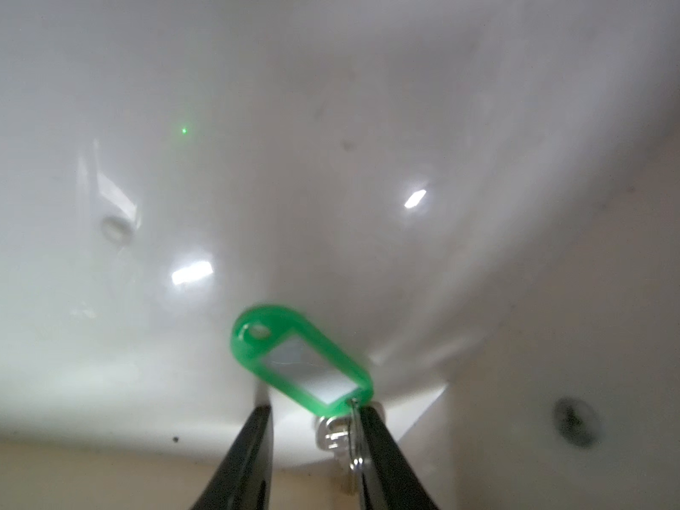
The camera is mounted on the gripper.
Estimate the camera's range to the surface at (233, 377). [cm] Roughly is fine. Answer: Estimated at 8 centimeters.
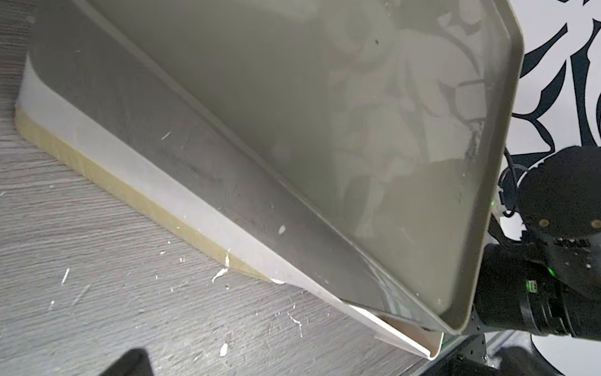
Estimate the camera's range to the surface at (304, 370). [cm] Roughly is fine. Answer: Estimated at 39 centimeters.
